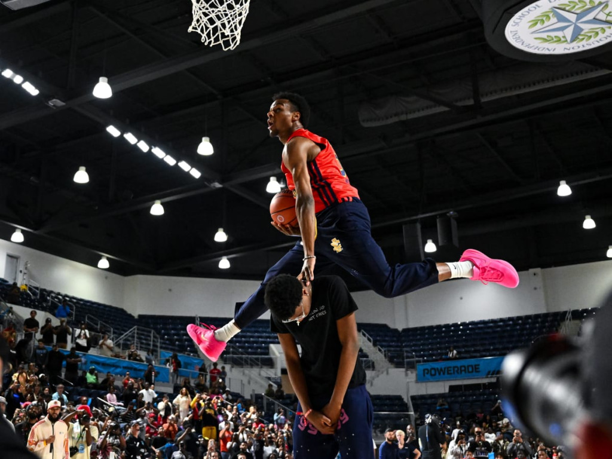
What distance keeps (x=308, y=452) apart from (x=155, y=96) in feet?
49.9

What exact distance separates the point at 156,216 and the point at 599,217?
55.0 feet

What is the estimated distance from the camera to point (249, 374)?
83.6 ft

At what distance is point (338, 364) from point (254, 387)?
22.5 metres

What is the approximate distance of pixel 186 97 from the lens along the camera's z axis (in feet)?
57.7

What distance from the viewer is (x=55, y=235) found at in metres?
24.0

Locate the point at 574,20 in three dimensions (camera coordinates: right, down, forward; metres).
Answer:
(3.71, -2.89, 9.73)

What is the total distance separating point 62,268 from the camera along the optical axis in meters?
25.7

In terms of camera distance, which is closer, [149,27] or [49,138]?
[149,27]

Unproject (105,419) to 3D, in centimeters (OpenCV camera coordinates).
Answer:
(-391, 370, 1375)

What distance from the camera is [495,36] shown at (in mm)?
9797

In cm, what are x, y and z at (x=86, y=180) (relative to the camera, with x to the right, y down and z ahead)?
(-548, -121, 1759)

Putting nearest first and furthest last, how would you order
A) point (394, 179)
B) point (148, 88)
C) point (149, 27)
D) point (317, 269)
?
point (317, 269) < point (149, 27) < point (148, 88) < point (394, 179)

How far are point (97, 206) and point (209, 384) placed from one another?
6825 mm

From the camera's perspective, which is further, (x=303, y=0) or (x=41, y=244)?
(x=41, y=244)

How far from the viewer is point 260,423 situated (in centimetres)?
1980

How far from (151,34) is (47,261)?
13.1 m

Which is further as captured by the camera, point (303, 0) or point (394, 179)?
point (394, 179)

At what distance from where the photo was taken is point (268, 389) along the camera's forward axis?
24.1 metres

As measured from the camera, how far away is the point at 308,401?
3.55 m

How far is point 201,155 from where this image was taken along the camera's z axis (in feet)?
70.3

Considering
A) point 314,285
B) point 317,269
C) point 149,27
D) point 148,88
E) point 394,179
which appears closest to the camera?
point 314,285

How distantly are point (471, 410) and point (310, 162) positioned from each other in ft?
63.8
